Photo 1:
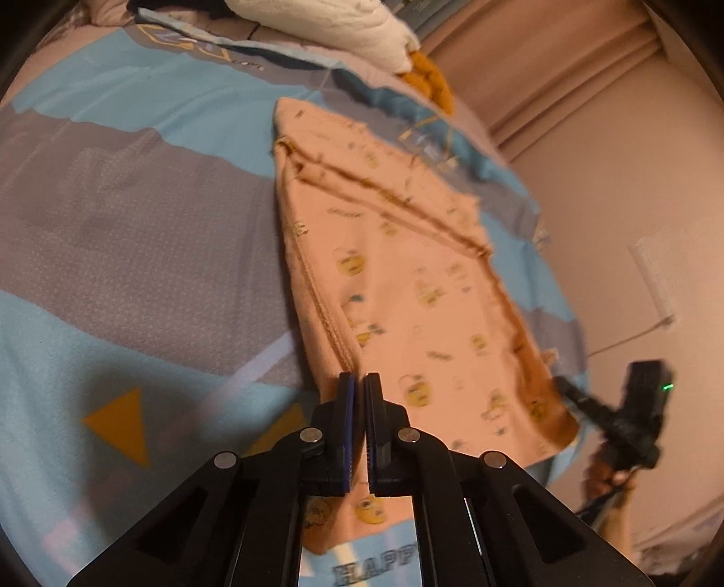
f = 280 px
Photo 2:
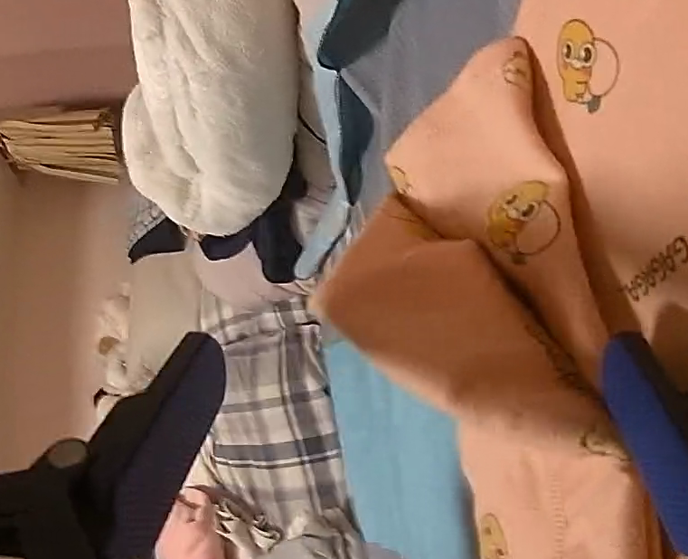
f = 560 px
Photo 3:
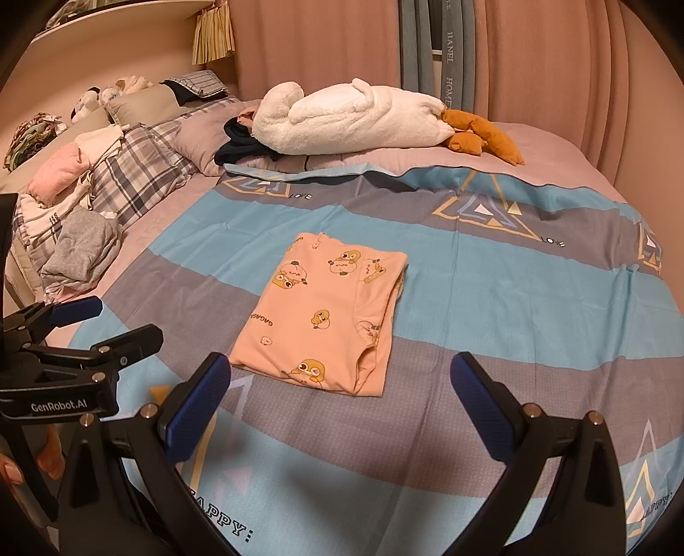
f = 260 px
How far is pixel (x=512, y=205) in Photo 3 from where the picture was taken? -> 489 mm
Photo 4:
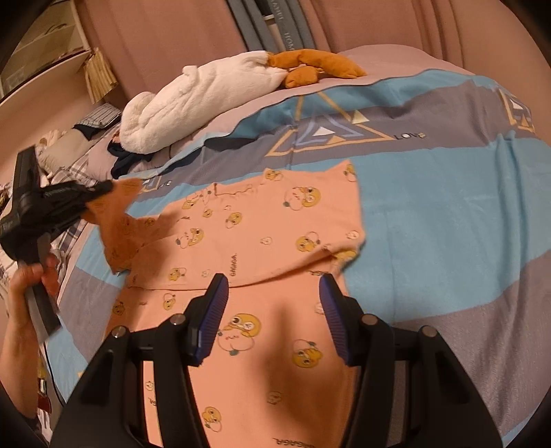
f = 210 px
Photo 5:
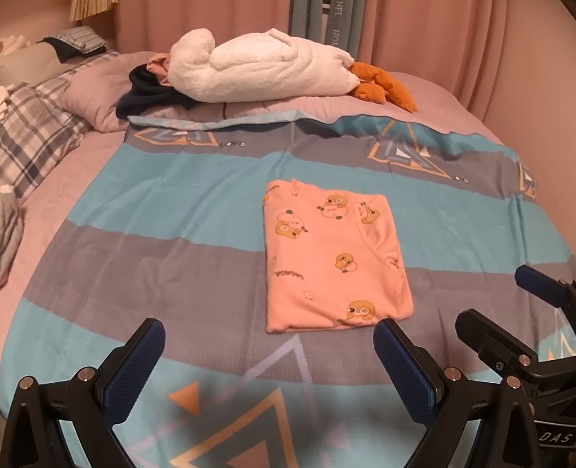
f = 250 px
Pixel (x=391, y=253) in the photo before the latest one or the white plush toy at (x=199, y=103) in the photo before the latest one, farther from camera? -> the white plush toy at (x=199, y=103) in the photo before the latest one
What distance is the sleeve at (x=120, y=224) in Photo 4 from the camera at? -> 278 mm
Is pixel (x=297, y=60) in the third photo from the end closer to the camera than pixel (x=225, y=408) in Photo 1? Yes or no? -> no
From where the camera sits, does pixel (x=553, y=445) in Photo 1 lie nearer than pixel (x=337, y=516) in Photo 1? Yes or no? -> no
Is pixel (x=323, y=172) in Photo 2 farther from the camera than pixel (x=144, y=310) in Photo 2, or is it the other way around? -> pixel (x=144, y=310) in Photo 2
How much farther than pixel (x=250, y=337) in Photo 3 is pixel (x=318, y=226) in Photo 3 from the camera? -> 200 mm
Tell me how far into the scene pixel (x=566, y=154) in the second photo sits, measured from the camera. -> 140 mm
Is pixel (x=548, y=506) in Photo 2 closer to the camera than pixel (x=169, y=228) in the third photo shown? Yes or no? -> yes
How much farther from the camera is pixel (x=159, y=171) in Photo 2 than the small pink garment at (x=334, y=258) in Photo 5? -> 274 mm
